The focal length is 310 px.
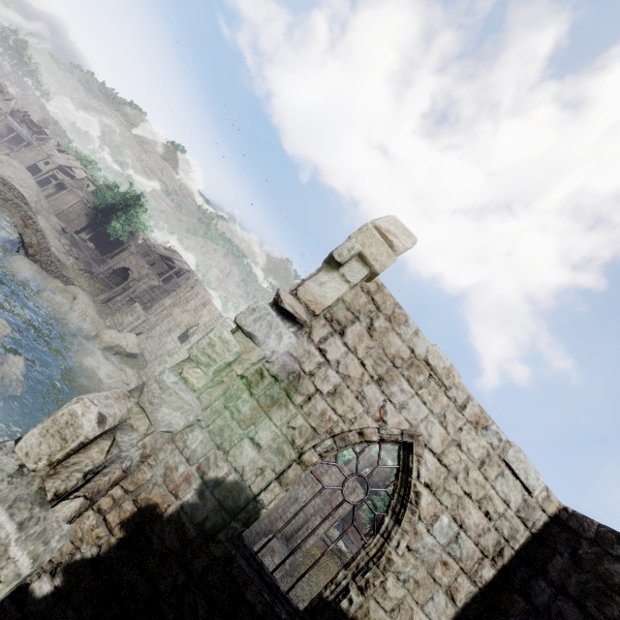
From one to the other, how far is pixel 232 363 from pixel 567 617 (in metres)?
5.54

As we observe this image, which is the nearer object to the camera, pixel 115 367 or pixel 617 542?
pixel 617 542

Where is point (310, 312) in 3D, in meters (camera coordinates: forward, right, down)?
(3.30, 0.01, 0.03)

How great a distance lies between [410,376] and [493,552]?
307 centimetres

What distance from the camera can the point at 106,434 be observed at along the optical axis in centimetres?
185

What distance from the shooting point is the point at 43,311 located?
27.7 m

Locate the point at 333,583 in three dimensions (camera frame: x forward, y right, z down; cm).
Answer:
(466, 36, 411)

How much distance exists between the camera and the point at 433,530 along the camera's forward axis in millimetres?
4871

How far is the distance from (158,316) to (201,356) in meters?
39.5

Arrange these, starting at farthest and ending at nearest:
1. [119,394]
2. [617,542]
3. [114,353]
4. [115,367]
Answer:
[114,353]
[115,367]
[617,542]
[119,394]

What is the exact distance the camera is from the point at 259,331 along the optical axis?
9.92 feet

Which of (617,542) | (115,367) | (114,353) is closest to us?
(617,542)

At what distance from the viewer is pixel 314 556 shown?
27.7m

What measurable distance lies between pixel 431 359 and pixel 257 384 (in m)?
2.94

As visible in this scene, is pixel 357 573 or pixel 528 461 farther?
pixel 528 461

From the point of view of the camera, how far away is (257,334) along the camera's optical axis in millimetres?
3016

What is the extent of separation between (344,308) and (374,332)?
0.65 m

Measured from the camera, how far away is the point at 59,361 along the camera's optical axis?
23.5 meters

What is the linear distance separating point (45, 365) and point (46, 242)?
14840 millimetres

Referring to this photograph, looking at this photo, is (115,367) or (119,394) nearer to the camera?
(119,394)

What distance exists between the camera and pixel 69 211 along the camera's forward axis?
183ft

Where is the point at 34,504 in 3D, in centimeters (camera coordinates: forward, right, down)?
(141, -125, 88)

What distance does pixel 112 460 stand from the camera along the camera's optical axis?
1.77m
